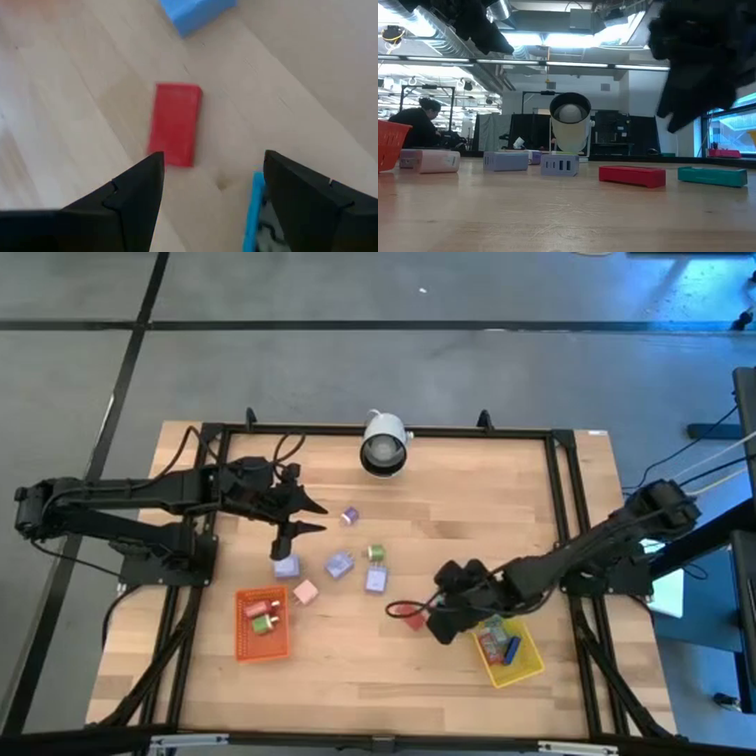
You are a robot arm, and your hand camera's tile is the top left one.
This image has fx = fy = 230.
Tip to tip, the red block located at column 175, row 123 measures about 2.4 inches.
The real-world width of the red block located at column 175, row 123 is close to 1.4 inches.
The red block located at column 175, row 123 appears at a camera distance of 6.7 inches.
